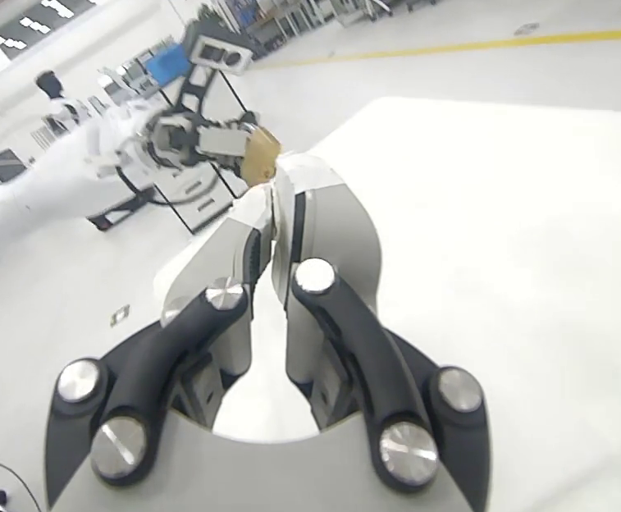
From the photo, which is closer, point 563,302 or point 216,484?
point 216,484

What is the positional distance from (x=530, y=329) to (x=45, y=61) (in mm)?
6908

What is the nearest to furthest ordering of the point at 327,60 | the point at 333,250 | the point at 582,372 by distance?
the point at 333,250
the point at 582,372
the point at 327,60

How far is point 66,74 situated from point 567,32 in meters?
6.17

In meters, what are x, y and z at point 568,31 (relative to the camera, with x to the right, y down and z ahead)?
(1.463, -1.244, 2.145)

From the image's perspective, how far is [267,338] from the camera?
1.538 ft

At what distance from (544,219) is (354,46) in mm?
4502

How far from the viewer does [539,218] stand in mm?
400

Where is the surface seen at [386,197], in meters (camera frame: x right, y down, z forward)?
(0.106, -0.083, 0.547)

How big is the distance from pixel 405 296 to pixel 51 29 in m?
7.06

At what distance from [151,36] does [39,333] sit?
16.227ft

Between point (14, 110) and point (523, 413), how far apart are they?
22.946ft

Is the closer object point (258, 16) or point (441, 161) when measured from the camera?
point (441, 161)

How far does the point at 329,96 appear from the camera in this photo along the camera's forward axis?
3.38 m

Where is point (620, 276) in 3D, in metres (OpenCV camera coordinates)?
(0.233, 0.014, 0.325)

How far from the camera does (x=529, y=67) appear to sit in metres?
2.06

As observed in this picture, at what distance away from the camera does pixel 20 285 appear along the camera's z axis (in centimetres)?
352.2

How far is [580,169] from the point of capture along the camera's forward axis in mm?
414

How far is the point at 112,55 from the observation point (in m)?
5.30

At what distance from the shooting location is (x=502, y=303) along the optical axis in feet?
1.18

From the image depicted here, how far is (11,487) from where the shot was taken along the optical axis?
168.2 cm

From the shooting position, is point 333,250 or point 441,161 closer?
point 333,250

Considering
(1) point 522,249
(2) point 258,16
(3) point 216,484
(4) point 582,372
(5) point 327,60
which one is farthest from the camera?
(2) point 258,16
